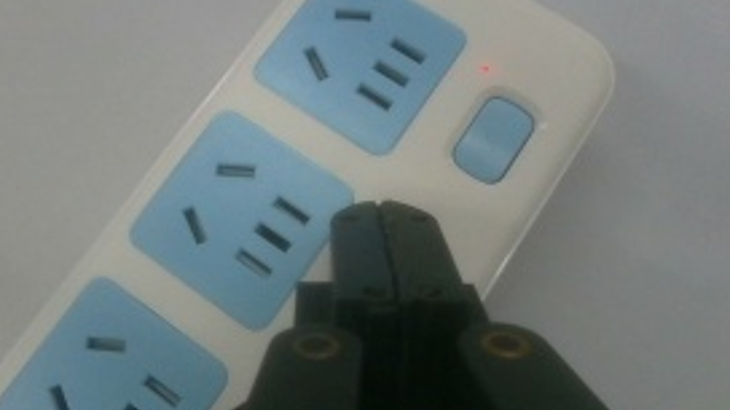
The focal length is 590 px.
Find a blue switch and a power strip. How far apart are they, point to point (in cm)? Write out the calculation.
Blue switch: at (495, 138), depth ≈ 11.7 cm
Power strip: at (272, 213), depth ≈ 11.5 cm
Offset across the image ≈ 4.7 cm
Depth offset = 11.7 - 11.5 = 0.2 cm
Total distance = √(offset across the image² + depth offset²) = √(4.7² + 0.2²) = 4.7 cm
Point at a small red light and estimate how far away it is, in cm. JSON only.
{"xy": [484, 71], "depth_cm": 12.0}
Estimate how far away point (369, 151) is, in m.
0.12
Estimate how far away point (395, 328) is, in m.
0.08
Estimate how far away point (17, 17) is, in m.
0.16
